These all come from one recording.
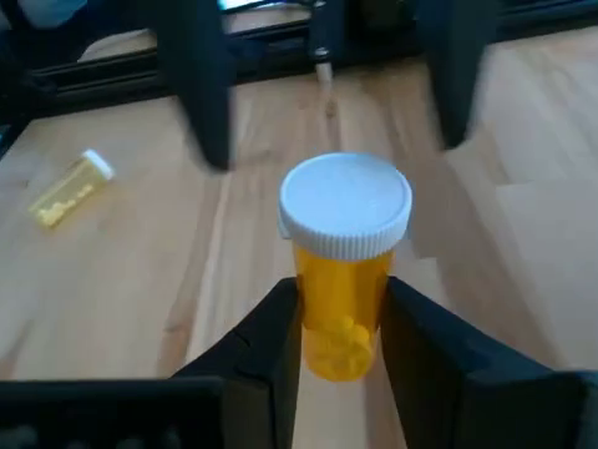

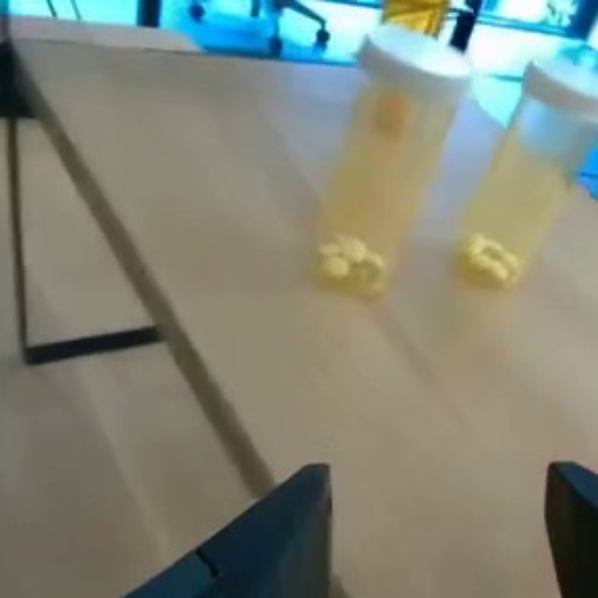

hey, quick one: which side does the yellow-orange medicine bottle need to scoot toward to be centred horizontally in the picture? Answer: left
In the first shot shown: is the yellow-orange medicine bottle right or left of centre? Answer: left
